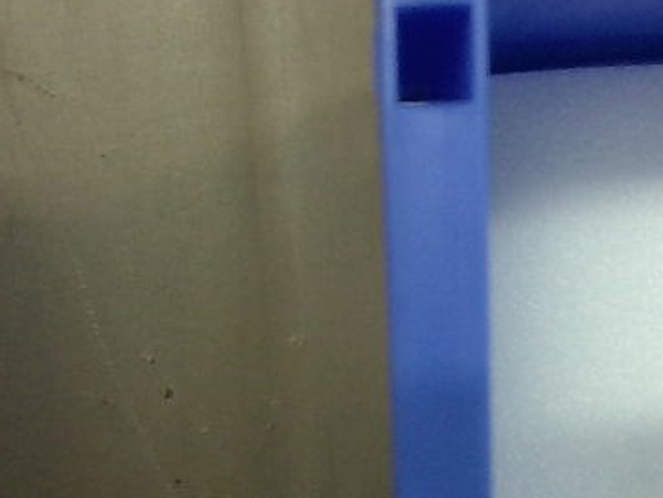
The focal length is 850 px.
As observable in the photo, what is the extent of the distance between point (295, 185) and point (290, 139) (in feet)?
0.040

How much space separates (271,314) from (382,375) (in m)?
0.035

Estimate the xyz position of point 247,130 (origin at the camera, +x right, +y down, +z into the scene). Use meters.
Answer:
(-0.022, -0.031, 0.229)

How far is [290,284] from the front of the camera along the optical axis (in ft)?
0.762

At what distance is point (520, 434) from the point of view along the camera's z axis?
23.2 centimetres

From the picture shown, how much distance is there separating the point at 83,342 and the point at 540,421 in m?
0.128

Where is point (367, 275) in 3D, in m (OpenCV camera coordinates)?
(0.010, 0.007, 0.231)

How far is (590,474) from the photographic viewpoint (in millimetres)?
231

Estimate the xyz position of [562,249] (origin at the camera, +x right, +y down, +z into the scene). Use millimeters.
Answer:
(62, 0, 227)

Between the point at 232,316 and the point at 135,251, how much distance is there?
0.103ft

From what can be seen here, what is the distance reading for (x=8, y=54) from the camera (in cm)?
23.1

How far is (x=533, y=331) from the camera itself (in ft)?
0.753

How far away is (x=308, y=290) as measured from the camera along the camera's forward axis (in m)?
0.232

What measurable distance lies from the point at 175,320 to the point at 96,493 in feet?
0.183

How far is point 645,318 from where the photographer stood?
227 millimetres

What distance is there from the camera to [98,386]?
0.783ft

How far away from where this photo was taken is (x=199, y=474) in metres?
0.240

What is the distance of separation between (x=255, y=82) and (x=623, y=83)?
96mm
